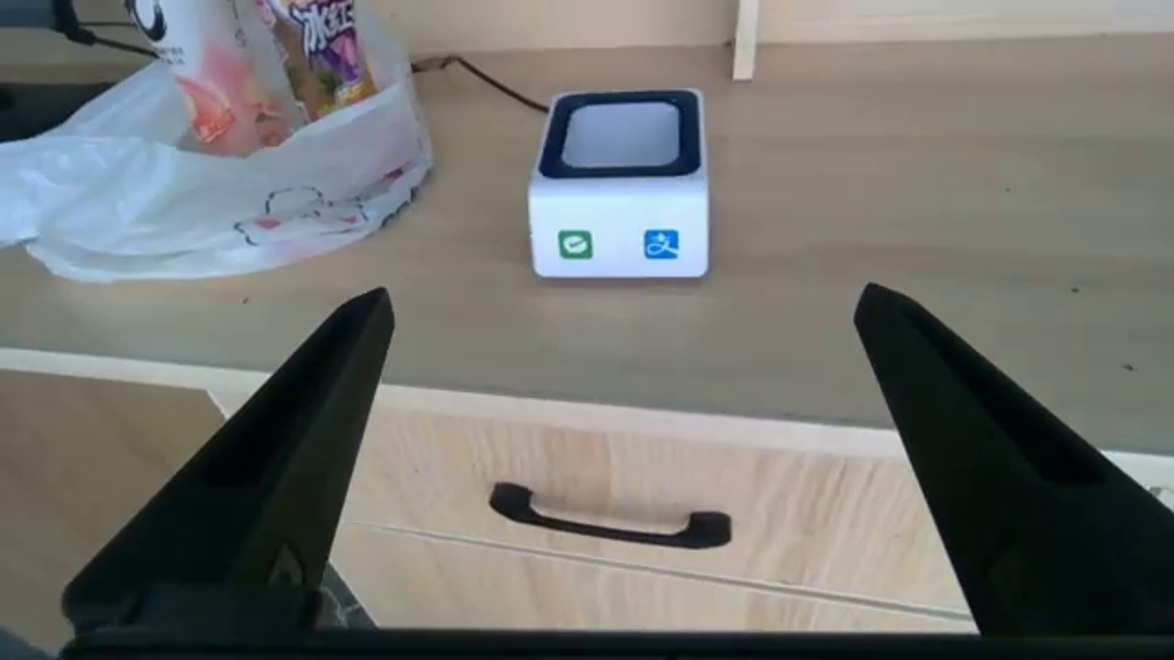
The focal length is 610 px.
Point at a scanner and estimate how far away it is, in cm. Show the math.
Position in the image: (620, 184)
Endpoints: (531, 183), (707, 183)
Size in pixels = 707 - 531 = 176 px
Real size ≈ 9.6 cm
Distance = focal length × real size / size in pixels = 610 × 9.6 / 176 = 33.3 cm
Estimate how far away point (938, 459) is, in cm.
9.8
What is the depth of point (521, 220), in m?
0.419
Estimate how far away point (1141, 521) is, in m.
0.070
